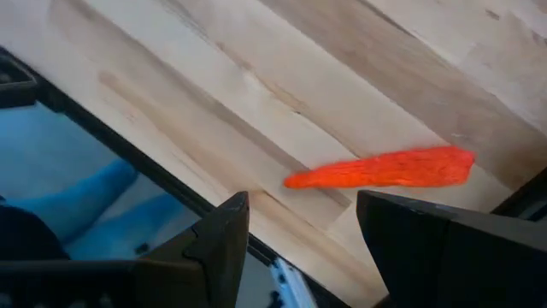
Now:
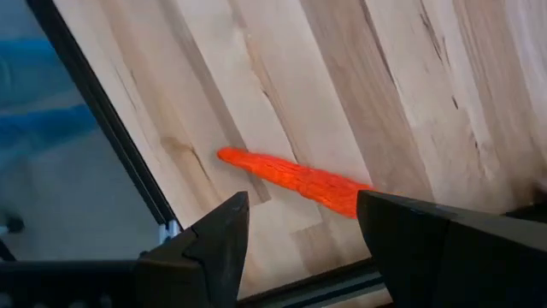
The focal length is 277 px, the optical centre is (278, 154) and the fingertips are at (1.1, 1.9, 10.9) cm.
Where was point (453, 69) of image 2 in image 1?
out of view
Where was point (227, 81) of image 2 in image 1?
[261, 120]
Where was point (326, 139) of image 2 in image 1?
[374, 123]
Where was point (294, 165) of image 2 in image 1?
[356, 162]
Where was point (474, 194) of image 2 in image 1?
out of view
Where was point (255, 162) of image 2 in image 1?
[321, 176]
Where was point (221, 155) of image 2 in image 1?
[288, 184]
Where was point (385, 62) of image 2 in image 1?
[392, 21]
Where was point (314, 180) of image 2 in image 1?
[382, 167]
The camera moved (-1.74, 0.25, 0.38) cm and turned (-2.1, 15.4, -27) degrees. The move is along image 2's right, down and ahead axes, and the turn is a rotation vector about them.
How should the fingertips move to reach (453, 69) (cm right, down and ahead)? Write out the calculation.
Match in image 1: out of view, so can't triangulate
Depth by eye ≈ 21.1 cm
Right of the camera = (x - centre x) · depth / focal length = (453 - 278) · 21.1 / 277 = 13.3 cm
Down from the camera = (y - centre y) · depth / focal length = (69 - 154) · 21.1 / 277 = -6.5 cm
Offset = (right, down, depth) - fingertips = (13.3, -6.5, 21.1) - (1.1, 1.9, 10.9) = (12.2, -8.4, 10.2) cm
If I closed now, would that point be between the fingertips? no
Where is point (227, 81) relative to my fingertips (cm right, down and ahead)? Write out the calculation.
Match in image 1: (261, 120)
Lens distortion: small
Corrected for the turn = (261, 120) rotated by (2.1, -15.4, 27) degrees = (207, 86)
Disparity in x = 207 - 227 = -20 px
Pixels from centre = 207 - 278 = -71 px
Depth = (focal length · move right - pixels from centre · move ahead) / disparity = (277 · (-1.74) - (-71) · 0.38) / (-20) = (-481.98 - (-26.98)) / (-20) = -455 / (-20) = 22.8 cm
Right of the camera = (x - centre x) · depth / focal length = (227 - 278) · 22.8 / 277 = -4.2 cm
Down from the camera = (y - centre y) · depth / focal length = (81 - 154) · 22.8 / 277 = -6.0 cm
Offset = (right, down, depth) - fingertips = (-4.2, -6.0, 22.8) - (1.1, 1.9, 10.9) = (-5.3, -7.9, 11.9) cm
If I closed now, would that point be between the fingertips? no
